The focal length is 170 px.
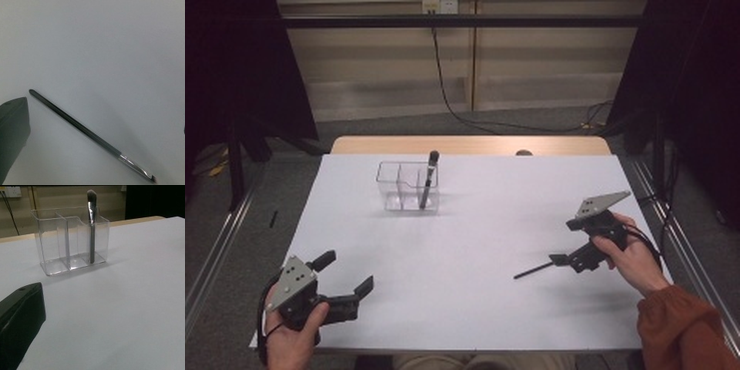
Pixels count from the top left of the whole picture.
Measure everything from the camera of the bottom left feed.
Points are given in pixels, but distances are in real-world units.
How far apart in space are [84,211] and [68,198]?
1345 millimetres

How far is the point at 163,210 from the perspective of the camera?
4.453 ft

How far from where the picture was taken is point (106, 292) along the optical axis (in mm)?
272

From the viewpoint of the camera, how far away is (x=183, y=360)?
17.7 centimetres

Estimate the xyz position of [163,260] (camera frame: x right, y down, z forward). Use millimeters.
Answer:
(161, -37, 364)

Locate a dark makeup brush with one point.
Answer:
(92,227)

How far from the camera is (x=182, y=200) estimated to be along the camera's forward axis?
3.841 ft

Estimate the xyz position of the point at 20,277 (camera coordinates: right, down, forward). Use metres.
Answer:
(-0.125, 0.001, 0.304)

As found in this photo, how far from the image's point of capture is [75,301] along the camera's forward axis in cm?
25.5

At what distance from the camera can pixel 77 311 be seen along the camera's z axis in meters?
0.237

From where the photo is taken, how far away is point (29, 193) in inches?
53.03

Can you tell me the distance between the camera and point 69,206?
1.564 metres

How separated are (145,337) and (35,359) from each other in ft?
0.417

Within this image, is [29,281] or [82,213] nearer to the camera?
[29,281]

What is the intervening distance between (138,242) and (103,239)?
0.541 feet

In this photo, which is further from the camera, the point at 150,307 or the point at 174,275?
the point at 174,275

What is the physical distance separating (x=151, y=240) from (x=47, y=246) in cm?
30.4

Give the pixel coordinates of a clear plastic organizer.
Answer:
[65,243]

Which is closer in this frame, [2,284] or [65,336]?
[65,336]
